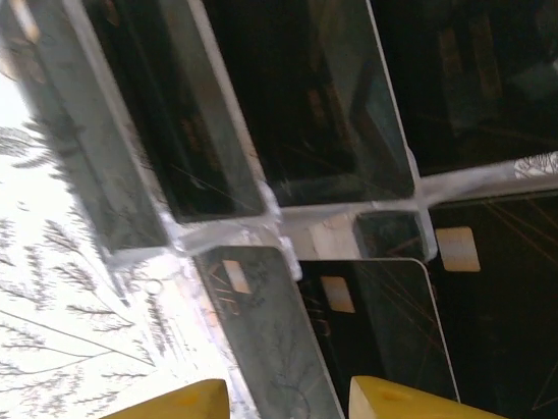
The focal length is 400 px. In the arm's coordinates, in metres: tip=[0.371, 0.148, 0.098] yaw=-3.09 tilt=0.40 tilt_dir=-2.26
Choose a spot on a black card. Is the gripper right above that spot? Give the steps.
Black card: pixel (524, 315)
Where the gripper would land: (258, 342)
Gap right in the picture ~ 0.049 m
Gap up in the picture ~ 0.020 m
Picture right, in the arm's axes = (cos(yaw), sin(yaw)) = (cos(-3.09), sin(-3.09)) = (-0.999, -0.052)
Picture up, in the arm's axes = (-sin(yaw), cos(yaw)) = (0.052, -0.999)
Move = gap right * picture right + gap up * picture up = 0.049 * (-0.999, -0.052) + 0.020 * (0.052, -0.999) = (-0.048, -0.023) m
Goal = tip + move = (0.371, 0.148) + (-0.048, -0.023) = (0.323, 0.125) m
Length of the move = sqrt((-0.048)**2 + (-0.023)**2) = 0.053 m
Lined up (within 0.02 m)? 0.053 >= 0.02, so no
